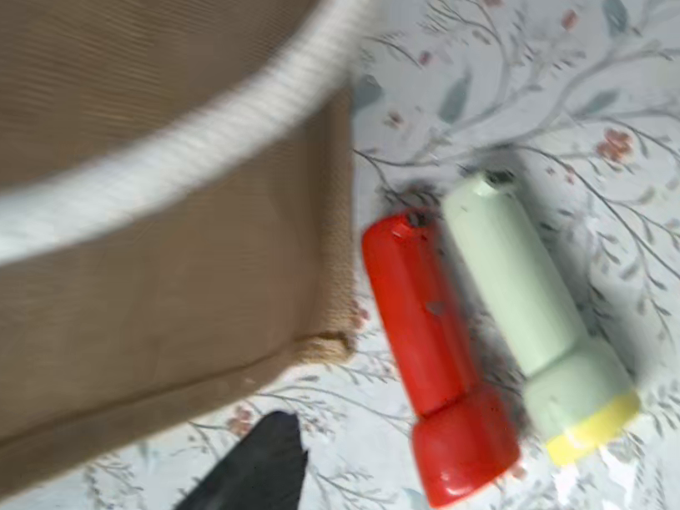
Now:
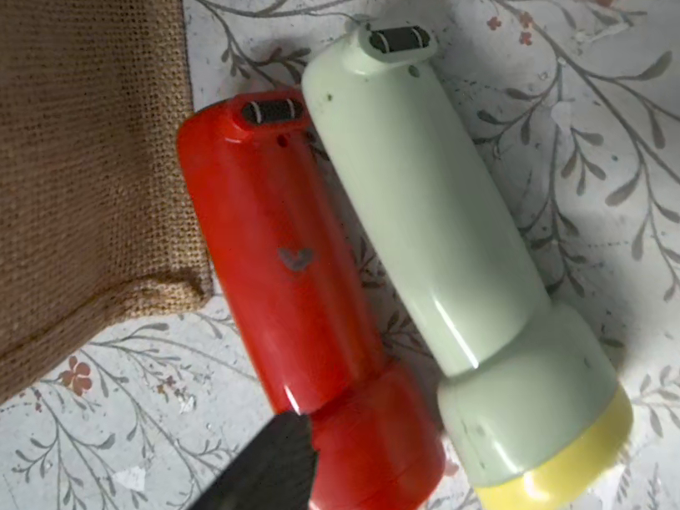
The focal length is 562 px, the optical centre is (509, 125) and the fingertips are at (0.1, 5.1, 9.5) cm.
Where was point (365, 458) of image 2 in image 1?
[469, 437]
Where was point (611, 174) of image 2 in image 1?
[623, 261]
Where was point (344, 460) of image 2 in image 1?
[455, 436]
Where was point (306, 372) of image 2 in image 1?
[436, 381]
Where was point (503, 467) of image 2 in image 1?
[565, 422]
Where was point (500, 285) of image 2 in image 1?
[560, 318]
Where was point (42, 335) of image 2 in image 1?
[251, 364]
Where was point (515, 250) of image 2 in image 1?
[569, 302]
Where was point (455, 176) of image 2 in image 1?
[535, 257]
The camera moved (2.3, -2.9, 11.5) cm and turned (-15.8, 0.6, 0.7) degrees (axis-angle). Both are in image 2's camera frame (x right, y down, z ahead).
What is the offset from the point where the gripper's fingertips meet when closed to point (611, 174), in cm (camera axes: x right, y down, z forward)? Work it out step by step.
Match in image 1: (623, 261)
Lens distortion: small, but non-square pixels can throw off triangulation
Depth by eye ≈ 16.3 cm
Right of the camera = (x - centre x) · depth / focal length = (611 - 509) · 16.3 / 562 = 3.0 cm
Down from the camera = (y - centre y) · depth / focal length = (174 - 125) · 16.3 / 562 = 1.4 cm
Offset = (right, down, depth) - fingertips = (3.0, 1.4, 16.3) - (0.1, 5.1, 9.5) = (2.9, -3.7, 6.8) cm
Is that point where the fingertips would close? no
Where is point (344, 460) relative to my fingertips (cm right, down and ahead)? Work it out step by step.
Match in image 1: (455, 436)
Lens distortion: small
Corrected for the turn = (455, 436) rotated by (15.8, -0.6, -0.7) degrees = (457, 257)
Parallax in y = 257 - 460 = -203 px
Pixels from centre = 257 - 125 = 132 px
Depth = (focal length · move down - pixels from centre · move ahead) / parallax = (562 · (-2.9) - 132 · 11.5) / (-203) = (-1629.8 - 1518) / (-203) = -3147.8 / (-203) = 15.5 cm
Right of the camera ≈ -4.6 cm
Down from the camera ≈ 8.6 cm
Offset = (right, down, depth) - fingertips = (-4.6, 8.6, 15.5) - (0.1, 5.1, 9.5) = (-4.7, 3.5, 6.0) cm
Is that point where the fingertips would close? no
